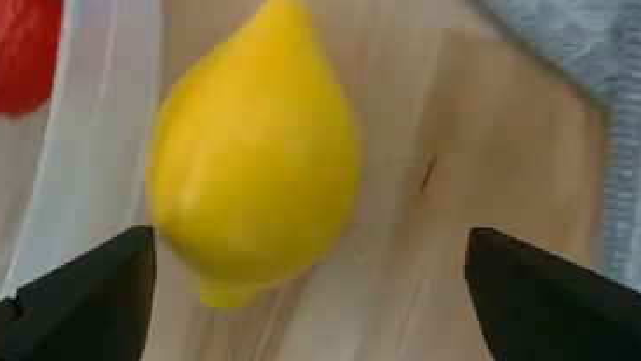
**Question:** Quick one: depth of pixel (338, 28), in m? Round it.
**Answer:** Approximately 0.13 metres.

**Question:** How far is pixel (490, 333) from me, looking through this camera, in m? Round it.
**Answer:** Roughly 0.10 metres from the viewpoint.

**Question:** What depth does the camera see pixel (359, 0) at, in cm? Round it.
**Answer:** Around 13 centimetres.

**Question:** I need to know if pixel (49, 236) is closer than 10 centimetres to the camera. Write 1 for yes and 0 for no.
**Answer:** 0

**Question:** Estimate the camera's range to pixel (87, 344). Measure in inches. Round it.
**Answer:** Pixel (87, 344) sits about 3 inches away.

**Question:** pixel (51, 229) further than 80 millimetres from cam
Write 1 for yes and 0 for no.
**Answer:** 1

